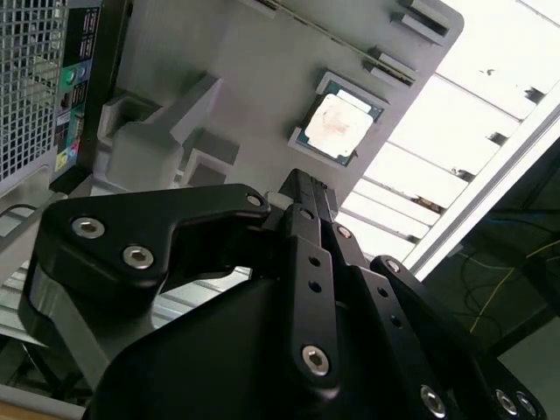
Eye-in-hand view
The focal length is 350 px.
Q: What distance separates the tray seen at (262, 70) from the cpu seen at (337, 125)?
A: Straight line: 7.1 centimeters.
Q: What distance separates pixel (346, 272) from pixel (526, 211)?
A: Straight line: 133.8 centimeters.
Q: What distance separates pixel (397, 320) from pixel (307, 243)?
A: Straight line: 3.2 centimeters.
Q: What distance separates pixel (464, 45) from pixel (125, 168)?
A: Straight line: 25.2 centimeters.
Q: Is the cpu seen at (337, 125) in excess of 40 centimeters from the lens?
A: No.
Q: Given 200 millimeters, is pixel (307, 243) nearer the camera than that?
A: Yes.
